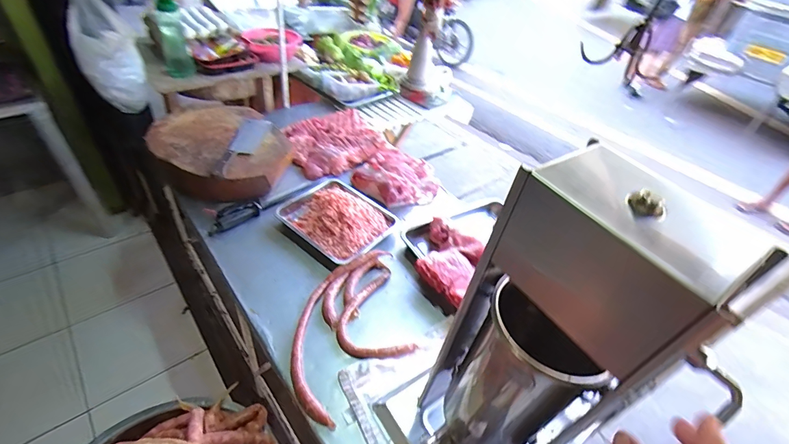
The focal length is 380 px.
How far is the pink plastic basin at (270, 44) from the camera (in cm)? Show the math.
Edge pixels: (241, 38), (302, 38)
Actual span ≈ 25.3 cm
Span in the image = 302 - 241 = 61 px
Depth = focal length * actual span / span in the image = 380 * 25.3 / 61 = 157.6 cm
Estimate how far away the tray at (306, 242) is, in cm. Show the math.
Edge pixels: (275, 215), (399, 221)
Actual span ≈ 36.0 cm
Span in the image = sqrt((399 - 275)^2 + (221 - 215)^2) = 124 px
Depth = focal length * actual span / span in the image = 380 * 36.0 / 124 = 110.3 cm
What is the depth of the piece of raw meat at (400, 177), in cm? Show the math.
Edge pixels: (350, 179), (437, 179)
Actual span ≈ 29.4 cm
Span in the image = 437 - 350 = 87 px
Depth = focal length * actual span / span in the image = 380 * 29.4 / 87 = 128.4 cm
